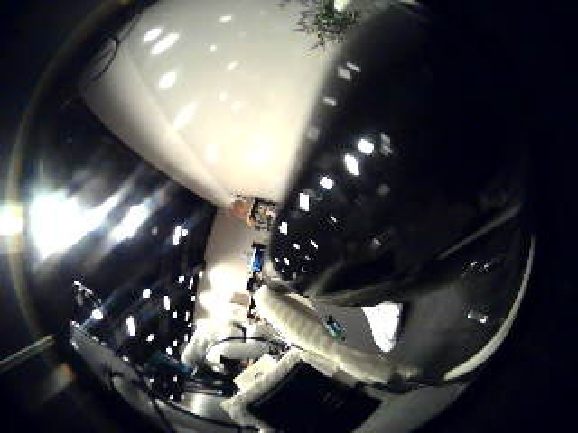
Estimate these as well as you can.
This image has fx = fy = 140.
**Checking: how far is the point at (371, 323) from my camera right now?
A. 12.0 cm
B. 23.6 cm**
B

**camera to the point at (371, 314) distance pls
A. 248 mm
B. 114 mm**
A

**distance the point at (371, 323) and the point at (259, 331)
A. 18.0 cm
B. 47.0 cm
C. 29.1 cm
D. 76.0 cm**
B

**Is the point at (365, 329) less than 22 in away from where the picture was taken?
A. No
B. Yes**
B

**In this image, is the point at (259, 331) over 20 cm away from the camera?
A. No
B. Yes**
B

